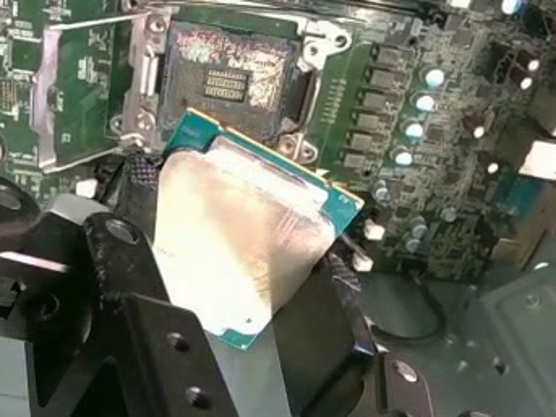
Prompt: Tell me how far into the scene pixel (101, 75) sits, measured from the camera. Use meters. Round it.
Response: Close to 0.30 meters.

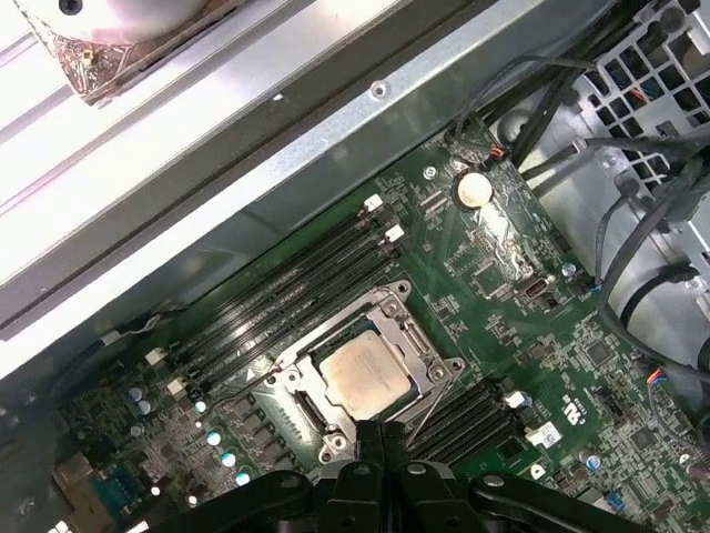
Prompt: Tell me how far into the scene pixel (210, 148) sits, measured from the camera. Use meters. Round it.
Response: Close to 0.11 meters.

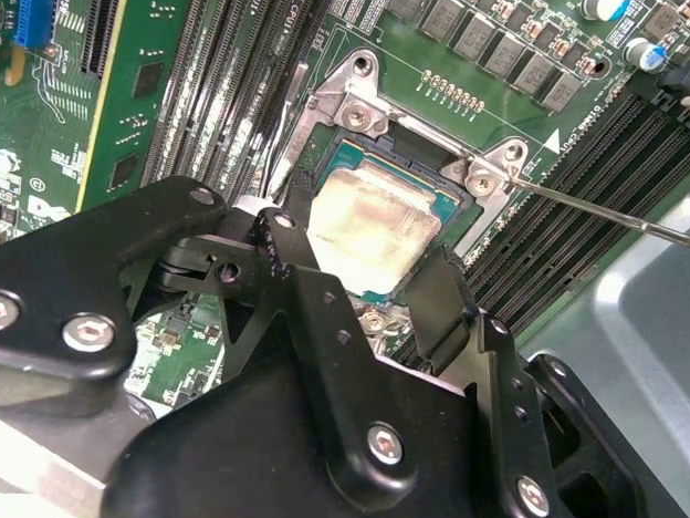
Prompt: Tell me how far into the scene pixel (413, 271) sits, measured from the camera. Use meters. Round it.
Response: Close to 0.16 meters.

